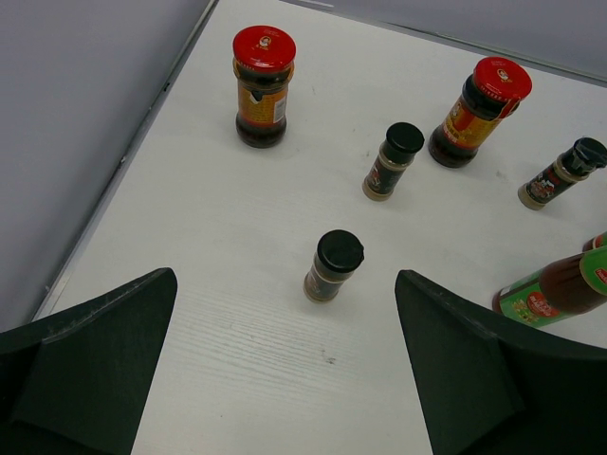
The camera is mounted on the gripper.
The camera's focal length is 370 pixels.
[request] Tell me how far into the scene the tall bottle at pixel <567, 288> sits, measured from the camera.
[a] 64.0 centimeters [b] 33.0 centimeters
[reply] b
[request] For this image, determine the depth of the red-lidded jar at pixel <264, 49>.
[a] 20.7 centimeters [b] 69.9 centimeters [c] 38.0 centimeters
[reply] c
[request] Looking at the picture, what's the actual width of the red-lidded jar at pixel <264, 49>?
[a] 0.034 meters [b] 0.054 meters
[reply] b
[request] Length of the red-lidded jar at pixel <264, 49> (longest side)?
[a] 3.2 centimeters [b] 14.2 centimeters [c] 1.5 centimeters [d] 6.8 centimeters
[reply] b
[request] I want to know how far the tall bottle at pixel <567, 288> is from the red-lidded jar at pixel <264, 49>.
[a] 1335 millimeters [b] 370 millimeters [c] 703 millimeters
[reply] b
